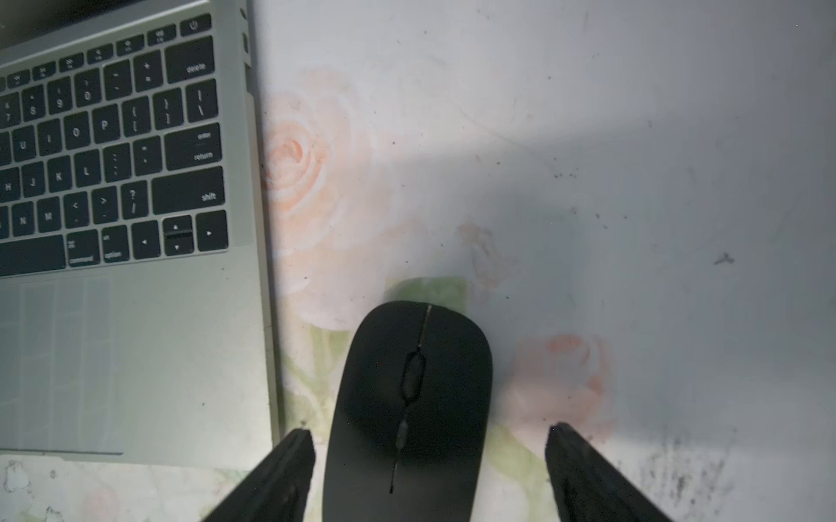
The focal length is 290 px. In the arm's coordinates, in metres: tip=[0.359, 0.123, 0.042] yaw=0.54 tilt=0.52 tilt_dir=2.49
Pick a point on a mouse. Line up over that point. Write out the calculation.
Mouse: at (410, 385)
Spot straight below the gripper: (428, 422)
Gap right in the picture ≈ -0.007 m
Gap up in the picture ≈ 0.011 m
Picture right, in the arm's axes = (cos(yaw), sin(yaw)) = (cos(0.54), sin(0.54)) = (0.858, 0.514)
Picture up, in the arm's axes = (-sin(yaw), cos(yaw)) = (-0.514, 0.858)
Move = gap right × picture right + gap up × picture up = -0.007 × (0.858, 0.514) + 0.011 × (-0.514, 0.858) = (-0.012, 0.006) m
Target = tip + move = (0.359, 0.123) + (-0.012, 0.006) = (0.347, 0.129) m
Length of the move = √((-0.012)² + 0.006²) = 0.013 m
Lined up before moving (within 0.02 m)? 0.013 < 0.02, so yes
